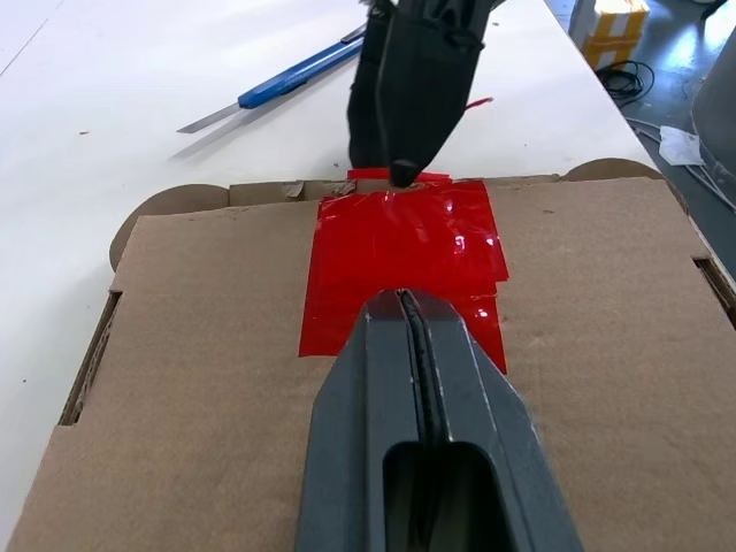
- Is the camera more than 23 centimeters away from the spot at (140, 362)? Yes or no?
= No
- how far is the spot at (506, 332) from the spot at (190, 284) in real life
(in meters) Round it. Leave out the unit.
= 0.08
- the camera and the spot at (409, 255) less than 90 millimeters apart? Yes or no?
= No
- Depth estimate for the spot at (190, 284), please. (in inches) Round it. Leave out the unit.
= 5
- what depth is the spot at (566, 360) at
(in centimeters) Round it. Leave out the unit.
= 10
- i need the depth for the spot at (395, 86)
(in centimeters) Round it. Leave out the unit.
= 12
